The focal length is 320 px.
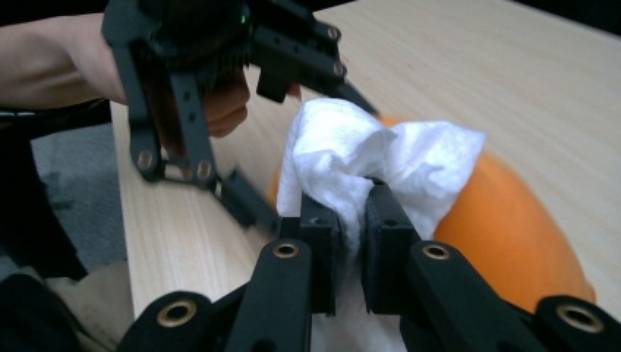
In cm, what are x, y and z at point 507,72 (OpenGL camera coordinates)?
(22.9, 12.0, -36.7)

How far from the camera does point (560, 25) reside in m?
0.44

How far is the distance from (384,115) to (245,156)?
14.7 centimetres

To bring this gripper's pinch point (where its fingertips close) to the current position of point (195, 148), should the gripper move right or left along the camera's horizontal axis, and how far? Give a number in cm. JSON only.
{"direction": "left", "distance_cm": 5.5}

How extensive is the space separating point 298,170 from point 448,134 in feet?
0.18

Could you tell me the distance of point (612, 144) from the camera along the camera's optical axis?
10.96 inches

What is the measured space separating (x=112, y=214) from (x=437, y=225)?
1.24 m

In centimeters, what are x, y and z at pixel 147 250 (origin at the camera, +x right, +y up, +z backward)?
(-12.3, -5.6, -23.9)

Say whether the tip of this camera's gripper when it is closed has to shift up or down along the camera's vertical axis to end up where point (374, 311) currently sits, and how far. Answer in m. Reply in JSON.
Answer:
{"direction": "down", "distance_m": 0.026}

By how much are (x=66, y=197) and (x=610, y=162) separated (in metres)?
1.47

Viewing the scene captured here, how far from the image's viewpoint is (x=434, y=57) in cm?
40.1

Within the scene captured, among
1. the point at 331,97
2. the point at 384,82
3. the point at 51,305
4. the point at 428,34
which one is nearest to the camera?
the point at 331,97

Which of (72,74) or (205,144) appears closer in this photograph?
(205,144)

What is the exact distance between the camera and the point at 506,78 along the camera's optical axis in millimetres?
360

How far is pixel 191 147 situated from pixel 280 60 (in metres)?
0.07

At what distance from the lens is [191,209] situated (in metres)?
0.26

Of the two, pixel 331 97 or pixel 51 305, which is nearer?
pixel 331 97

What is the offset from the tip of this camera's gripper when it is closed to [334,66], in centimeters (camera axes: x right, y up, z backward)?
(0.3, 6.2, -4.8)

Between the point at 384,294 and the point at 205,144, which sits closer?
the point at 384,294

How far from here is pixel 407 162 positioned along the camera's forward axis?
0.334 feet

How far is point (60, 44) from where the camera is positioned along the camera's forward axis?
18.8 centimetres

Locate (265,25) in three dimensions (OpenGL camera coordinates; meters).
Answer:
(-0.023, 0.078, -0.165)

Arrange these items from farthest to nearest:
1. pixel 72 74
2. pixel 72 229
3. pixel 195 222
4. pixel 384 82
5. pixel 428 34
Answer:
pixel 72 229 > pixel 428 34 > pixel 384 82 > pixel 195 222 > pixel 72 74

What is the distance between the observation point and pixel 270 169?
0.29 m

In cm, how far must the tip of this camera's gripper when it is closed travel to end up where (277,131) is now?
22.1

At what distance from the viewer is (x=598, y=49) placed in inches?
15.28

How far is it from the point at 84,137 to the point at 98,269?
137.5 centimetres
